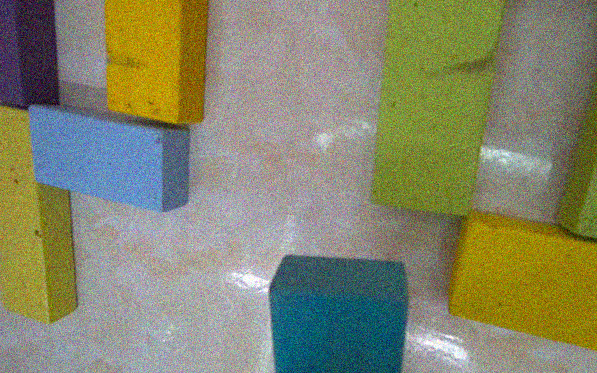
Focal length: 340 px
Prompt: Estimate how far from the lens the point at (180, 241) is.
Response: 15.2 centimetres.

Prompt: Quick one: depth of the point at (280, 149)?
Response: 13.2 centimetres.

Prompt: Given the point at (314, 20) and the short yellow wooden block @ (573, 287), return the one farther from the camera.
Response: The point at (314, 20).

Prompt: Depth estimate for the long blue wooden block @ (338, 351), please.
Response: 7.1 centimetres.

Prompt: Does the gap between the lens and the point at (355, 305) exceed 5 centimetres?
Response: Yes.

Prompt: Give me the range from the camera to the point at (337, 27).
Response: 12.0 centimetres.

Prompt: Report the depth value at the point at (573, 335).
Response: 9.2 centimetres.

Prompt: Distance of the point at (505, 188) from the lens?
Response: 10.9 centimetres.

